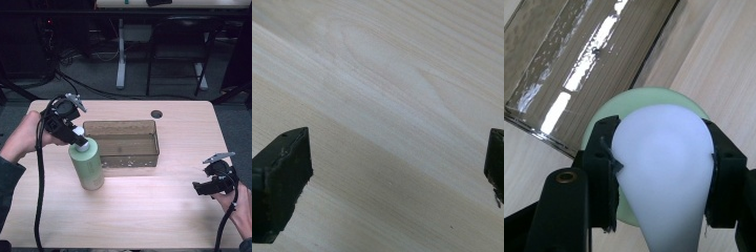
> Please report the distance between the lens and the white pump cap located at (662, 159).
82 millimeters
> between the point at (516, 122) and the point at (581, 224) which is further from camera
the point at (516, 122)
> farther from camera: the point at (596, 133) than the point at (723, 41)? (Y/N)
N
